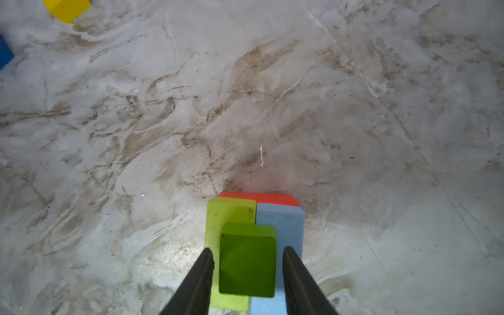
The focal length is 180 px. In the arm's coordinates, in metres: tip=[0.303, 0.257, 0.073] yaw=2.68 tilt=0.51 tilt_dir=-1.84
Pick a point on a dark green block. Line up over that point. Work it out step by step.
Dark green block: at (247, 241)
Where the gripper would land: (246, 257)
Gap right in the image ≈ 0.001 m
Gap up in the image ≈ 0.011 m
Image right, in the arm's axes = (cos(yaw), sin(yaw)) = (cos(2.68), sin(2.68)) = (-0.895, 0.445)
Image up, in the arm's axes = (-sin(yaw), cos(yaw)) = (-0.445, -0.895)
Move = gap right · image right + gap up · image up = 0.001 · (-0.895, 0.445) + 0.011 · (-0.445, -0.895) = (-0.006, -0.009) m
New position = tip + move = (0.303, 0.257) + (-0.006, -0.009) = (0.297, 0.248) m
Length of the move = √((-0.006)² + (-0.009)²) = 0.011 m
Lined up already (within 0.02 m)? 0.011 < 0.02, so yes
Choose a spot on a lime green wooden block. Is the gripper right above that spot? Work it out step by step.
Lime green wooden block: at (226, 210)
Where the gripper would land: (246, 257)
Gap right in the image ≈ -0.012 m
Gap up in the image ≈ 0.021 m
Image right, in the arm's axes = (cos(yaw), sin(yaw)) = (cos(2.68), sin(2.68)) = (-0.895, 0.445)
Image up, in the arm's axes = (-sin(yaw), cos(yaw)) = (-0.445, -0.895)
Move = gap right · image right + gap up · image up = -0.012 · (-0.895, 0.445) + 0.021 · (-0.445, -0.895) = (0.001, -0.024) m
New position = tip + move = (0.303, 0.257) + (0.001, -0.024) = (0.304, 0.233) m
Length of the move = √(0.001² + (-0.024)²) = 0.024 m
Lined up (within 0.02 m)? 0.024 ≥ 0.02, so no
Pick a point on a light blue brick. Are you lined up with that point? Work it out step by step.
Light blue brick: at (284, 217)
Where the gripper would land: (246, 257)
Gap right in the image ≈ 0.022 m
Gap up in the image ≈ 0.017 m
Image right, in the arm's axes = (cos(yaw), sin(yaw)) = (cos(2.68), sin(2.68)) = (-0.895, 0.445)
Image up, in the arm's axes = (-sin(yaw), cos(yaw)) = (-0.445, -0.895)
Move = gap right · image right + gap up · image up = 0.022 · (-0.895, 0.445) + 0.017 · (-0.445, -0.895) = (-0.027, -0.005) m
New position = tip + move = (0.303, 0.257) + (-0.027, -0.005) = (0.276, 0.252) m
Length of the move = √((-0.027)² + (-0.005)²) = 0.027 m
Lined up (within 0.02 m)? 0.027 ≥ 0.02, so no
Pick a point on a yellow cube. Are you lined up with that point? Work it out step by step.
Yellow cube: at (71, 10)
Where the gripper would land: (246, 257)
Gap right in the image ≈ -0.158 m
Gap up in the image ≈ 0.175 m
Image right, in the arm's axes = (cos(yaw), sin(yaw)) = (cos(2.68), sin(2.68)) = (-0.895, 0.445)
Image up, in the arm's axes = (-sin(yaw), cos(yaw)) = (-0.445, -0.895)
Move = gap right · image right + gap up · image up = -0.158 · (-0.895, 0.445) + 0.175 · (-0.445, -0.895) = (0.064, -0.227) m
New position = tip + move = (0.303, 0.257) + (0.064, -0.227) = (0.367, 0.030) m
Length of the move = √(0.064² + (-0.227)²) = 0.236 m
Lined up (within 0.02 m)? 0.236 ≥ 0.02, so no
